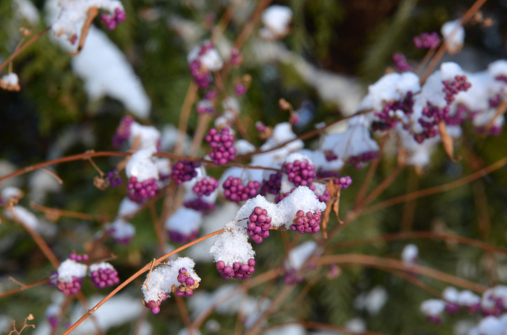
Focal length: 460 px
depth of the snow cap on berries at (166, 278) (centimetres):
19.7
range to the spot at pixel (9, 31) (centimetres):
39.8
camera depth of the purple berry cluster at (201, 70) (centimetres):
32.1
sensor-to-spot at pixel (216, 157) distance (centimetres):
22.6
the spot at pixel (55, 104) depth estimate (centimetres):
46.2
